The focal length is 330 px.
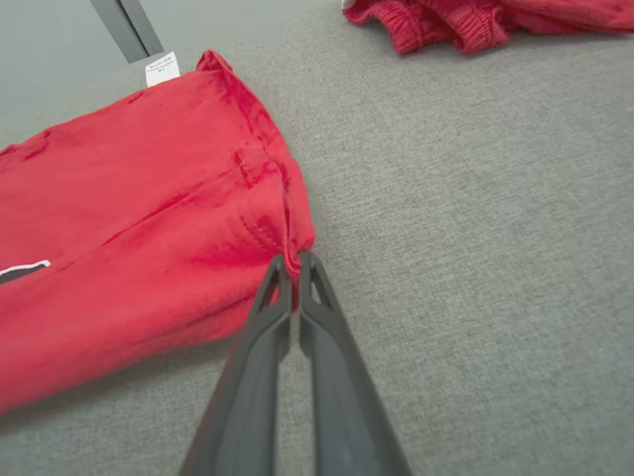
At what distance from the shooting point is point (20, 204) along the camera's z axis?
19.3cm

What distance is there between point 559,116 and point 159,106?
24.5 cm

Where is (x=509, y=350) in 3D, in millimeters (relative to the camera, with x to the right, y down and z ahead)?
(71, 41, 127)

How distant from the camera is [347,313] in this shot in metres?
0.140

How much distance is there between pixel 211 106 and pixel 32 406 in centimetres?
19.6

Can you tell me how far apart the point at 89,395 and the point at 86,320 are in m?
0.034

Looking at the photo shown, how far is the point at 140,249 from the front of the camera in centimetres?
15.6

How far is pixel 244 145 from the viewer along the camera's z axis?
0.626 feet

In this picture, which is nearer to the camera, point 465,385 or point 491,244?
point 465,385

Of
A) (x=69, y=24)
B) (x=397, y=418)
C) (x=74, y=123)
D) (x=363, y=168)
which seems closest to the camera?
(x=397, y=418)

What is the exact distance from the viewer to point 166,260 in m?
0.150

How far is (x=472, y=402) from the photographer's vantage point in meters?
0.121

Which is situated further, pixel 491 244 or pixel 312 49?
pixel 312 49

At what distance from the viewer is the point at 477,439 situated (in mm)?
116

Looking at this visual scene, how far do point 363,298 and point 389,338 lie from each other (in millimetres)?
19

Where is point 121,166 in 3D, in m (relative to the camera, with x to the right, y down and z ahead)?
(-0.127, -0.047, 0.199)

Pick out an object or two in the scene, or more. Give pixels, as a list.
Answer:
- hem (292,255)

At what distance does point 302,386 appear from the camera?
13.0cm
